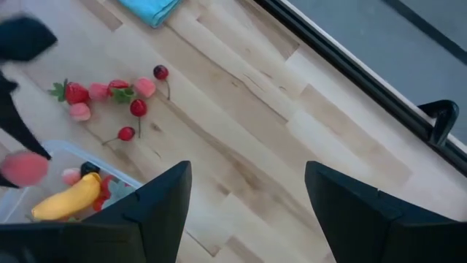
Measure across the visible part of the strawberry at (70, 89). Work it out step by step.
Physical size ≈ 2.8 cm
Endpoints: (67, 101), (73, 83)
Apparent size = sqrt((73 - 67)^2 + (101 - 83)^2) = 19 px
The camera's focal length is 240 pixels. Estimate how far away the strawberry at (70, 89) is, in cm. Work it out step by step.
Depth = focal length * physical size / apparent size = 240 * 2.8 / 19 = 35.4 cm
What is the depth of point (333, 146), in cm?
38.6
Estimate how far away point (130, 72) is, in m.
0.388
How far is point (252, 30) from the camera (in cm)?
41.0
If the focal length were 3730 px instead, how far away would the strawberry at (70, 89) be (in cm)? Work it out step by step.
Depth = focal length * physical size / apparent size = 3730 * 2.8 / 19 = 549.7 cm
